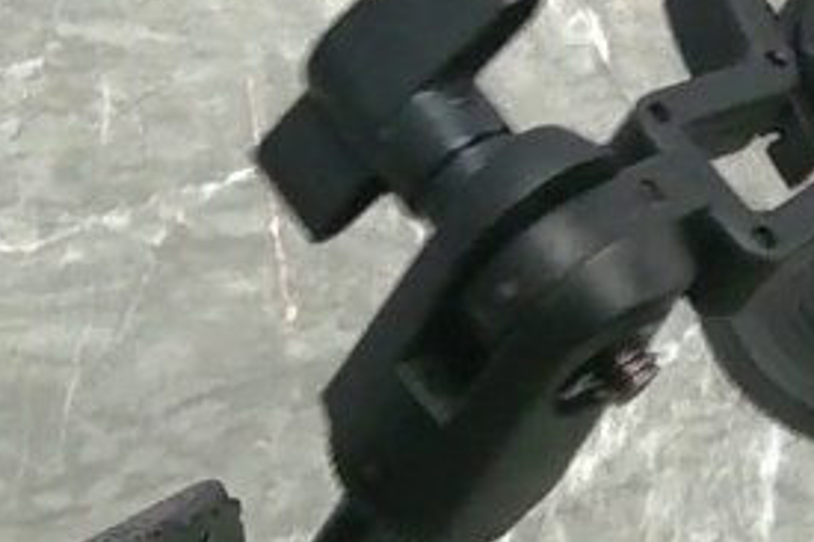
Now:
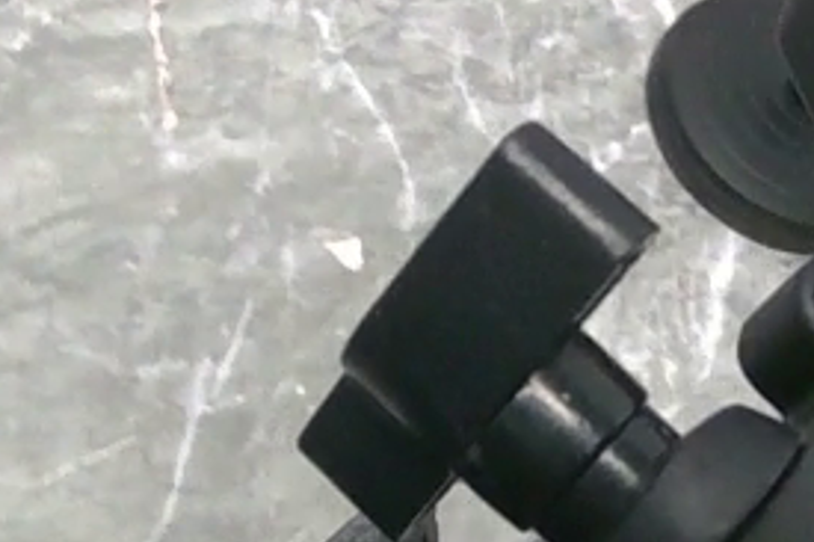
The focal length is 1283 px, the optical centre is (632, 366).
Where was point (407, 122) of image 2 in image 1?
hidden
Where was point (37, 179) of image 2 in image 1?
[177, 362]
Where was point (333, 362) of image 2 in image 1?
hidden
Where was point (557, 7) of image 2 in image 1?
hidden
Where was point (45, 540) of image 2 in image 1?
out of view
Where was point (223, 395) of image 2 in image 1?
out of view
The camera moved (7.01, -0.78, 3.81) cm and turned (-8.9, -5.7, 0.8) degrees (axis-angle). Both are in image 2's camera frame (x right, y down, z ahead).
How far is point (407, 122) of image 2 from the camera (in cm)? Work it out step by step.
In image 1: hidden, so can't triangulate
Depth ≈ 42.1 cm
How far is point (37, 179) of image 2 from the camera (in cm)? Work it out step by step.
In image 1: (177, 362)
Lens distortion: small
Without the rotation = (177, 362) rotated by (8.9, 5.7, -0.8) degrees = (311, 169)
Parallax in x = 311 − 37 = 274 px
Pixels from centre = 311 − 632 = -321 px
Depth = (focal length × move right − pixels from centre × move ahead) ÷ parallax = (1283 × 7.01 − (-321) × 3.81) ÷ 274 = (8993.83 − (-1223.01)) ÷ 274 = 10216.84 ÷ 274 = 37.3 cm
